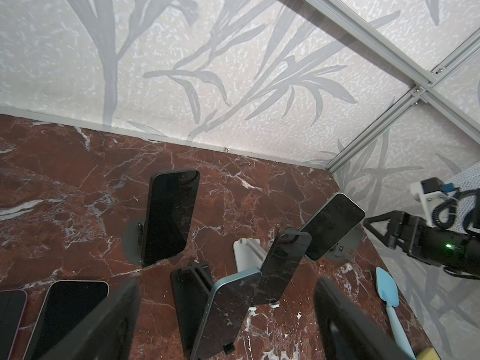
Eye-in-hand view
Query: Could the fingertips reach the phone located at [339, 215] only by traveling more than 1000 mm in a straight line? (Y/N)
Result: N
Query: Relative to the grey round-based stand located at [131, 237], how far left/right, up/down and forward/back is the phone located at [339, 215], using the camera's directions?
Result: Right by 394 mm, then up by 21 mm, then forward by 65 mm
